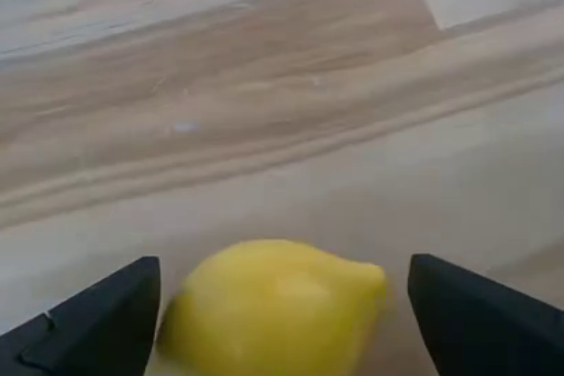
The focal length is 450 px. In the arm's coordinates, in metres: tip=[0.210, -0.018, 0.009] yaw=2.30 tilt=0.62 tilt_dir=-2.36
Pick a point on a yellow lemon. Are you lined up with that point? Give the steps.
Yellow lemon: pixel (270, 329)
Spot straight below the gripper: (294, 271)
Gap right in the image ≈ -0.006 m
Gap up in the image ≈ -0.014 m
Image right, in the arm's axes = (cos(yaw), sin(yaw)) = (cos(2.30), sin(2.30)) = (-0.666, 0.746)
Image up, in the arm's axes = (-sin(yaw), cos(yaw)) = (-0.746, -0.666)
Move = gap right * image right + gap up * image up = -0.006 * (-0.666, 0.746) + (-0.014) * (-0.746, -0.666) = (0.014, 0.005) m
Goal = tip + move = (0.210, -0.018) + (0.014, 0.005) = (0.224, -0.013) m
Length of the move = sqrt(0.014^2 + 0.005^2) = 0.015 m
Lined up (within 0.02 m)? 0.015 < 0.02, so yes
